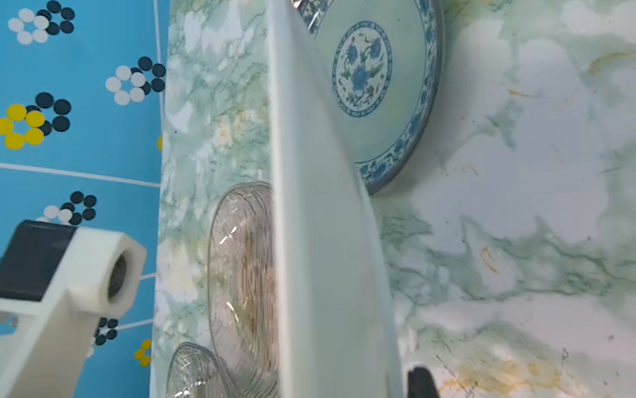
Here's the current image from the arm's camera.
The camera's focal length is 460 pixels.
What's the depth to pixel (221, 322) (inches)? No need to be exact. 17 inches
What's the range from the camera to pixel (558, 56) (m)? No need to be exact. 0.18 metres
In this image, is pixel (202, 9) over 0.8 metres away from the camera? no
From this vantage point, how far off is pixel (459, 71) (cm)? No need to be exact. 22 centimetres
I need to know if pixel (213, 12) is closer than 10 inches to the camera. no
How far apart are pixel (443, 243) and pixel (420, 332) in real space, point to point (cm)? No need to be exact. 5 centimetres
